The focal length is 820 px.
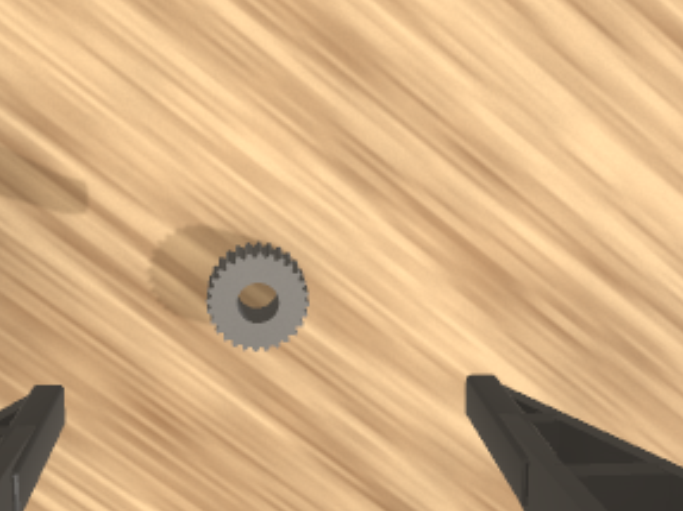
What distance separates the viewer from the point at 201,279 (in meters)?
0.221

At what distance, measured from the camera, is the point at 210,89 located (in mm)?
207

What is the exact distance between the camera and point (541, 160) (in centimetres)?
22.4

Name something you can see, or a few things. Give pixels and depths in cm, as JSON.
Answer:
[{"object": "gear", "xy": [262, 317], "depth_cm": 21.7}]

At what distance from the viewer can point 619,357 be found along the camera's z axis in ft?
0.794

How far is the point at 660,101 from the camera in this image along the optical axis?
0.223 m

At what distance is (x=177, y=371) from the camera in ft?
0.744

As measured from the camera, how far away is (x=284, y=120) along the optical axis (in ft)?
0.695
